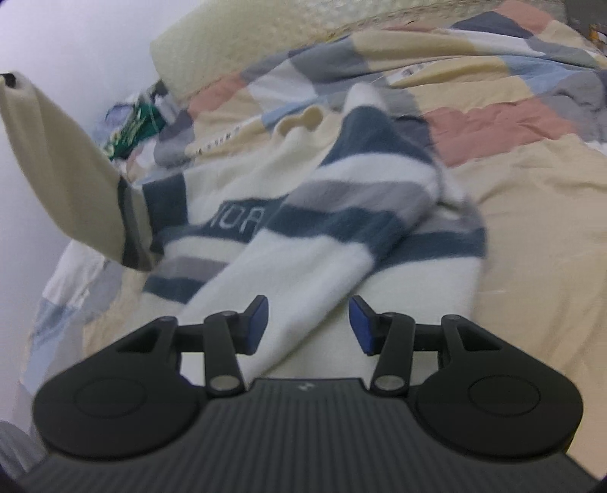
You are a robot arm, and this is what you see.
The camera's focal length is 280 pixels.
Along the viewing direction, how far away is the striped sweater at (341, 197)?
A) 6 in
B) 20 in
C) 11 in
C)
How far back from the lens is the point at (476, 380)?
A) 9 in
B) 4 in
C) 2 in
C)
Determine whether the patchwork quilt at (531, 182) or the point at (189, 56) is closer to the camera.
A) the patchwork quilt at (531, 182)
B) the point at (189, 56)
A)
Is the point at (344, 473) or the point at (542, 223) the nearer one?
A) the point at (344, 473)
B) the point at (542, 223)
A)
Tell me how far it is between the striped sweater at (341, 197) and the patchwork quilt at (531, 182).
A) 14 in
B) 3 in
C) 8 in
D) 5 in
C)
Tell me whether the point at (430, 231) is closer to the camera than the point at (171, 189).
A) No
B) Yes
B)
